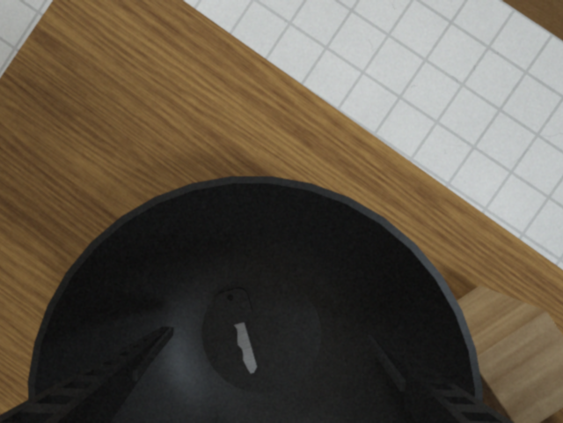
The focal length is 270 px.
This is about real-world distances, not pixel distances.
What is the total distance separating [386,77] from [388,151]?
47mm

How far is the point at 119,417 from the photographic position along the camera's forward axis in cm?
13.7

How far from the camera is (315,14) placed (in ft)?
0.567

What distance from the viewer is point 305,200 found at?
12.0 cm

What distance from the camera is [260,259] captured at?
16.7 centimetres

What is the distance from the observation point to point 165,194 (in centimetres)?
10.7

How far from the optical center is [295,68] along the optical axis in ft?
0.568

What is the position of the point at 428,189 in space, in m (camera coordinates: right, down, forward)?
(0.094, -0.014, 0.174)

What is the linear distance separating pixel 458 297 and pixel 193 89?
8.59 inches

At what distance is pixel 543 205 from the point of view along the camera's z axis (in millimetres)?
175

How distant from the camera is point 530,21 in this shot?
6.86 inches

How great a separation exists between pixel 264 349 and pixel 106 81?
0.203m

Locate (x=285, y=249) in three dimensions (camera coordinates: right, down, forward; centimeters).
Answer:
(0.2, 2.4, 16.2)

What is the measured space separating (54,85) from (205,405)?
0.229m
